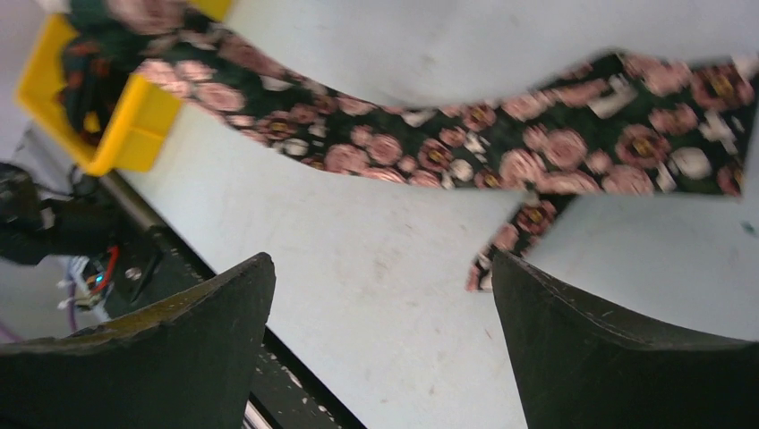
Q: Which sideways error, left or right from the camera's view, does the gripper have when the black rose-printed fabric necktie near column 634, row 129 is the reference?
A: Left
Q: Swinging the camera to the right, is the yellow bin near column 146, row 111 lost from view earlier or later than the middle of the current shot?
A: Earlier
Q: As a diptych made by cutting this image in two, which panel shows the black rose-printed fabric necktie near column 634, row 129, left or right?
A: Right
